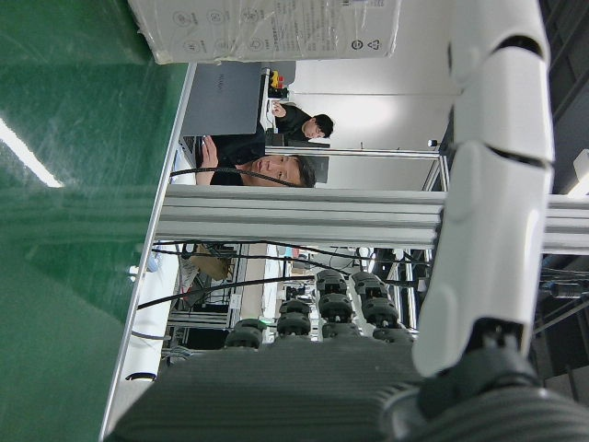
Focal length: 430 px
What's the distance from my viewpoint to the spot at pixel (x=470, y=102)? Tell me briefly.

The depth is 0.080 meters.

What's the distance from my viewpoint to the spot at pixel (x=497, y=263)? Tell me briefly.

The depth is 0.069 meters.

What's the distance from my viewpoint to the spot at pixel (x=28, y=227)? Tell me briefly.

The depth is 0.176 meters.

